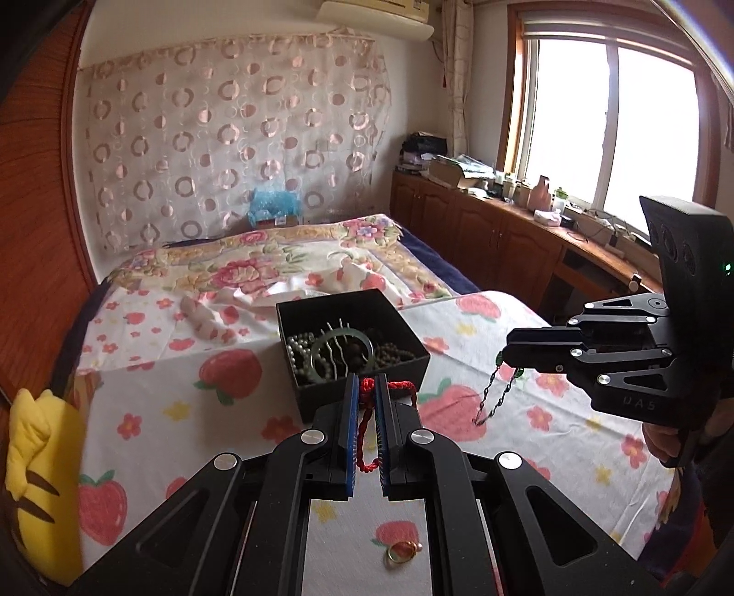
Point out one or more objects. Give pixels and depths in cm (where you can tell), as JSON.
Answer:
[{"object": "red cord bracelet", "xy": [367, 417]}, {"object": "strawberry-print sheet", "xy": [183, 390], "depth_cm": 25.8}, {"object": "jade bangle", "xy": [341, 350]}, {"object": "black box", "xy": [362, 366]}, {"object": "gold ring", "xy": [401, 550]}, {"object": "yellow plush toy", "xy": [41, 481]}]

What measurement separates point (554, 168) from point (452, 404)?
1.977 metres

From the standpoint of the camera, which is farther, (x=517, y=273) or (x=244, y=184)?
(x=244, y=184)

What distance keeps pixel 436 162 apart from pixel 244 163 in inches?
52.32

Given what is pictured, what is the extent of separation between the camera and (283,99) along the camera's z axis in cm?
145.7

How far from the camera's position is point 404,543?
0.532ft

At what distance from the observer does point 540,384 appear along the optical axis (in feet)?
1.011

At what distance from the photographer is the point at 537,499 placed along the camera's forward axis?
5.2cm

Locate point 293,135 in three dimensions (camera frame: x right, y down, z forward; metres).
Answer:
(-0.516, -1.246, 1.655)

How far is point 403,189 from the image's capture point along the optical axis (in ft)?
6.890

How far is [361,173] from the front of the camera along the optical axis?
198.3 centimetres

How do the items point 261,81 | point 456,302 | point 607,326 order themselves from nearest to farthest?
point 607,326, point 456,302, point 261,81

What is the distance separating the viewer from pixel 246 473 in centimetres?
6.7

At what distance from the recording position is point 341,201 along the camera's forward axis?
2086mm

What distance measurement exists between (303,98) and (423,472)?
2.142 meters

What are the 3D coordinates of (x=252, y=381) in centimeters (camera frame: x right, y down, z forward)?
(-12.6, 7.6, 28.5)

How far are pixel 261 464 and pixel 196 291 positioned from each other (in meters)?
1.006

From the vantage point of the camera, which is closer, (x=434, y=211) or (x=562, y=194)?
(x=562, y=194)
